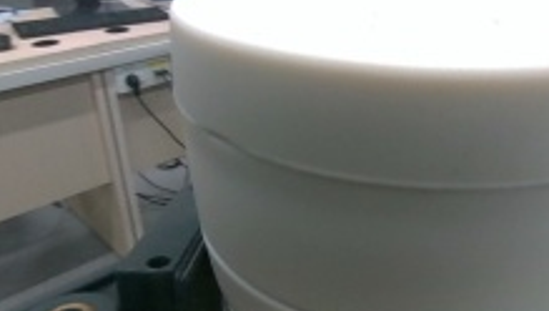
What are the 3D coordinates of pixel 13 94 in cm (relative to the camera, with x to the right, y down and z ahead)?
(-63.6, -15.1, 144.5)

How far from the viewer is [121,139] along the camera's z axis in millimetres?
1639

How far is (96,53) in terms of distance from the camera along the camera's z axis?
1532 mm

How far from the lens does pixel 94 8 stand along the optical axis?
1838 mm

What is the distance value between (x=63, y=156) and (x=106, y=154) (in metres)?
0.115

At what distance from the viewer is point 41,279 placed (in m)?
1.782

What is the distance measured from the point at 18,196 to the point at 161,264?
1.596 metres

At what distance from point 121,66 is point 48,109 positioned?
0.217 m

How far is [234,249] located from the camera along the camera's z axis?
6.3cm

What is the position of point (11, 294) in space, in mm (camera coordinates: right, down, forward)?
(-776, 417, 1730)

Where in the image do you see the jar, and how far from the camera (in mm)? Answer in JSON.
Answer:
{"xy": [432, 194], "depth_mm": 48}

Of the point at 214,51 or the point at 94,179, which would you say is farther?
the point at 94,179

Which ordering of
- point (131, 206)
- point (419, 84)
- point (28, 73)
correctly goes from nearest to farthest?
1. point (419, 84)
2. point (28, 73)
3. point (131, 206)

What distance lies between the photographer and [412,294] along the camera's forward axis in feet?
0.174

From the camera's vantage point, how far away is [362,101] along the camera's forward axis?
4.6 cm

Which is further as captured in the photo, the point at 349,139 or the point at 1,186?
the point at 1,186

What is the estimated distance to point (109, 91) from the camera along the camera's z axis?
1.576 metres
